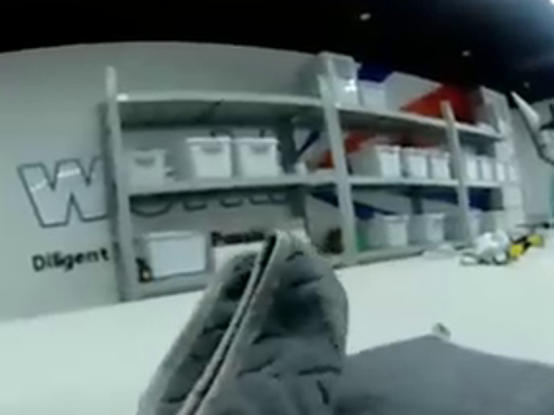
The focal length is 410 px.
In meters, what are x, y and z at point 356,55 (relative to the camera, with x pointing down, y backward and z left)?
(-1.562, -3.953, -0.858)

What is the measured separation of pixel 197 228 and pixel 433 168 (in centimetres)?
213.8

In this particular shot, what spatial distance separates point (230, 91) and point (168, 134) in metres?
0.699

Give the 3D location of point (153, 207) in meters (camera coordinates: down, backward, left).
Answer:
(-0.012, -2.840, 0.874)

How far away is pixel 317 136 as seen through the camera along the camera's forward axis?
357.0 centimetres

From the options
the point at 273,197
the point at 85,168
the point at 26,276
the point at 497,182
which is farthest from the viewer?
the point at 497,182

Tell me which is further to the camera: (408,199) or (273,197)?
(408,199)

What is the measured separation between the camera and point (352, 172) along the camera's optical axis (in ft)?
11.380

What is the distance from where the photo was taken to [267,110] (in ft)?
9.573

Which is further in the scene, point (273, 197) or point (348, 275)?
point (273, 197)

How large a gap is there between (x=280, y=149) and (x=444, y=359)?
123.54 inches

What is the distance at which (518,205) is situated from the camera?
449.8cm

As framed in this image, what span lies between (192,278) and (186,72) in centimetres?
170.2

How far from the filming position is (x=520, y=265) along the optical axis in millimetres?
1047

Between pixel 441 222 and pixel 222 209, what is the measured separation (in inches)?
79.26

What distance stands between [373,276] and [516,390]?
2.997 ft

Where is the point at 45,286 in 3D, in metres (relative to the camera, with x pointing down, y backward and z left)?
(0.487, -2.363, 1.522)

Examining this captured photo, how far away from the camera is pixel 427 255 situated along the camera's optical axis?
158.9 cm

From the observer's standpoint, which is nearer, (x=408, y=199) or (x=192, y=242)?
(x=192, y=242)

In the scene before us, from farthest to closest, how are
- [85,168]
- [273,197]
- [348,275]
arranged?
[273,197], [85,168], [348,275]

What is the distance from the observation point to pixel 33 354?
52.8 centimetres

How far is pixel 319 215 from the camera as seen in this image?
3.445 meters

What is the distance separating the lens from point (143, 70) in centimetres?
297.1
